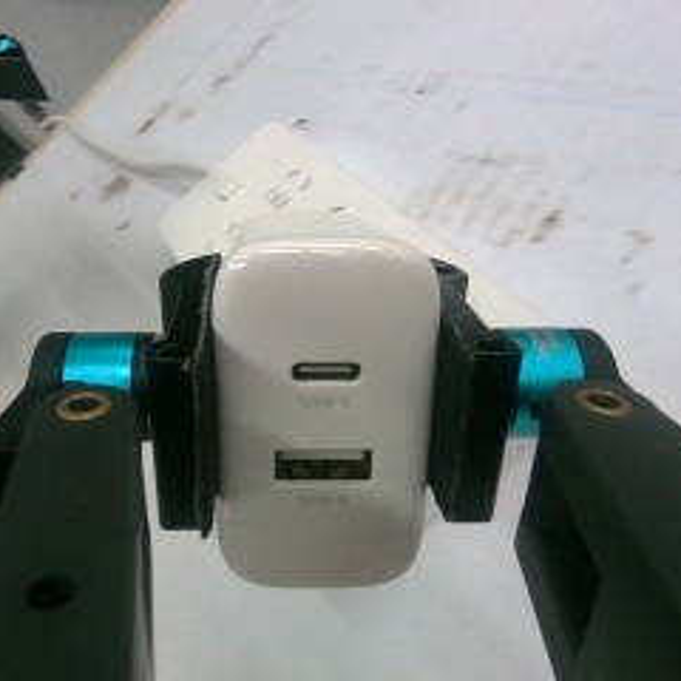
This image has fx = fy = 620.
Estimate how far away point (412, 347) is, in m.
0.093
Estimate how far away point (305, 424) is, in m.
0.096
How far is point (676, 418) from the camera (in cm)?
17.8
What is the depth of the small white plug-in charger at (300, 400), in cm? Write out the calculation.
Actual size ≈ 3.3 cm
Endpoints: (219, 400), (429, 400)
Size in pixels = 429 - 219 = 210 px
Depth = focal length * actual size / size in pixels = 620 * 3.3 / 210 = 9.7 cm
